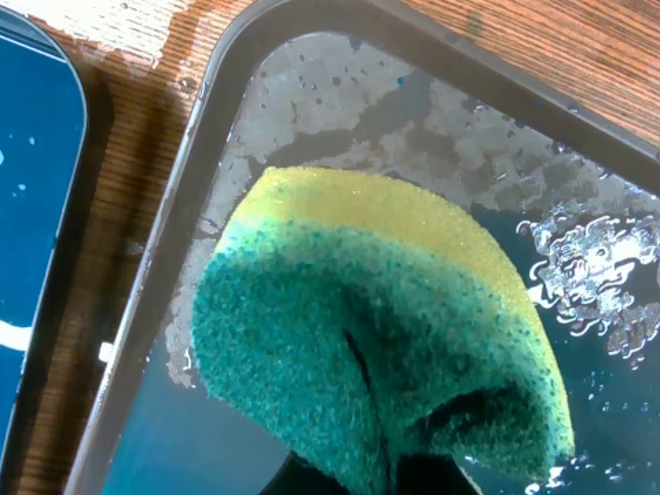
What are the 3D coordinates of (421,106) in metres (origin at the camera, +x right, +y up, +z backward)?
(0.038, 0.058, -0.180)

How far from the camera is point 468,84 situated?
6.92 inches

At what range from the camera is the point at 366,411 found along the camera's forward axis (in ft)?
0.22

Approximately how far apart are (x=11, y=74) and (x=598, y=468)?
0.34 metres

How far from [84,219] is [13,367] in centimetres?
7.1

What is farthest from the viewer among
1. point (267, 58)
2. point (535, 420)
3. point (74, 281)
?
point (74, 281)

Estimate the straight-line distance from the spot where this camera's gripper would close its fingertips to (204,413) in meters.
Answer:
0.14

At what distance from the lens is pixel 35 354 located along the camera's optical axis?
196mm

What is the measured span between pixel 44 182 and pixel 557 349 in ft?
0.79

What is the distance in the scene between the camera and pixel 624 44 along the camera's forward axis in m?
0.18

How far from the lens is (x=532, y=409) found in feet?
0.21

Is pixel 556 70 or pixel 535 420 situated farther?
pixel 556 70

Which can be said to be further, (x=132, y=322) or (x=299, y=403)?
(x=132, y=322)

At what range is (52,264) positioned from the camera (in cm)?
18.3

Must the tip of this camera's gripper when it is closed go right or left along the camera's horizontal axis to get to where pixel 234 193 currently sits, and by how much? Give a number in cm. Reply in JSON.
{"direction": "left", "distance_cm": 4.6}

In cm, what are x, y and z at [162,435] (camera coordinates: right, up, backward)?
(-7.7, -8.7, -21.4)

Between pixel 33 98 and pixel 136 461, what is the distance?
6.34 inches

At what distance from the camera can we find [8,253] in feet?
0.60

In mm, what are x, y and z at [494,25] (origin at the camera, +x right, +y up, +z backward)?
(67, 91, -175)

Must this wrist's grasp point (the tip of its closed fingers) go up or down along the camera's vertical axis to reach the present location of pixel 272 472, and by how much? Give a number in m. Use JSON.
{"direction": "down", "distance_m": 0.077}

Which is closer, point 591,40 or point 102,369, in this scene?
point 591,40

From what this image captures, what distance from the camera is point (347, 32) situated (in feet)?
0.55

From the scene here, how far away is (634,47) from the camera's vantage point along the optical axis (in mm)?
182

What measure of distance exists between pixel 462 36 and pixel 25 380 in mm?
231

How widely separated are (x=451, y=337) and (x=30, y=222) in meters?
0.18

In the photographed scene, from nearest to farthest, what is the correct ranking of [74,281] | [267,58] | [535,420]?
[535,420] < [267,58] < [74,281]

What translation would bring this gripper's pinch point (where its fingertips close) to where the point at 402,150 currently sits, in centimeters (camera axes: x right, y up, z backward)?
(2.2, 7.4, -9.0)
